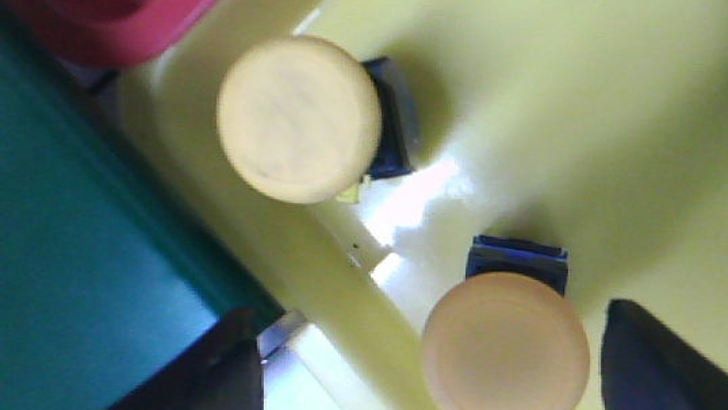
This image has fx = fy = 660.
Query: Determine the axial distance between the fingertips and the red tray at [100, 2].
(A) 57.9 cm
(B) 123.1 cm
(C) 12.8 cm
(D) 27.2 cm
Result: (C)
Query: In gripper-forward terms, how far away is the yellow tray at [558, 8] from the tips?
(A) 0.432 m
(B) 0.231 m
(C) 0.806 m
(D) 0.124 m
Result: (D)
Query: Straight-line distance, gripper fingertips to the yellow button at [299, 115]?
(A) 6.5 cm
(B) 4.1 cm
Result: (A)
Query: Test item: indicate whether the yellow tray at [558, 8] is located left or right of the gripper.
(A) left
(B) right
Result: (B)
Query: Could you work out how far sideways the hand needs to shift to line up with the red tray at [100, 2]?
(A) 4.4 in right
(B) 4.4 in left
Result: (B)
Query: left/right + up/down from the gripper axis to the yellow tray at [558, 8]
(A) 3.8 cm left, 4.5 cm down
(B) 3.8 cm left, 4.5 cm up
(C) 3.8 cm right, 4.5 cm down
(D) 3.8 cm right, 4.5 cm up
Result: (D)
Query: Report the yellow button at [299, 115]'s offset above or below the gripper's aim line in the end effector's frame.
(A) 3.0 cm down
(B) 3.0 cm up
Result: (B)
